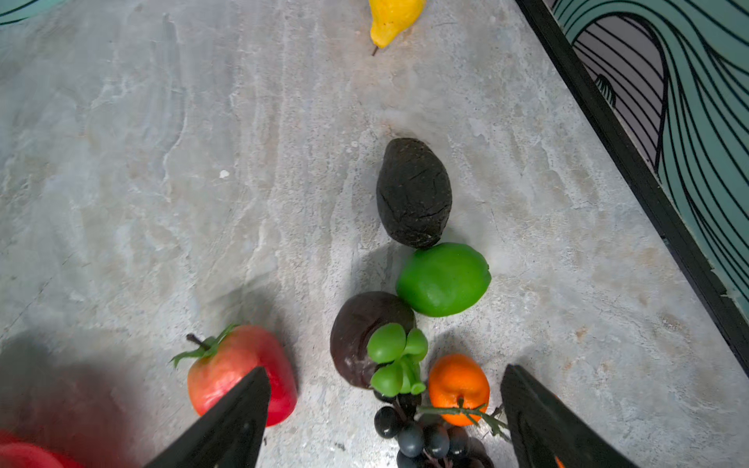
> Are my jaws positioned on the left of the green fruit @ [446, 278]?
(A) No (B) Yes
(B)
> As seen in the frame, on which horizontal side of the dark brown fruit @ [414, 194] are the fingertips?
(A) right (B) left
(B)
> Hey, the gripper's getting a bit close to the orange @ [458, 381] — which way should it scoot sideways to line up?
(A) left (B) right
(B)
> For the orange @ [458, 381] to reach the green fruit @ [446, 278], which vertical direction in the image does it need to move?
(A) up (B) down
(A)
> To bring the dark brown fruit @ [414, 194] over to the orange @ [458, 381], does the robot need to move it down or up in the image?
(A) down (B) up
(A)
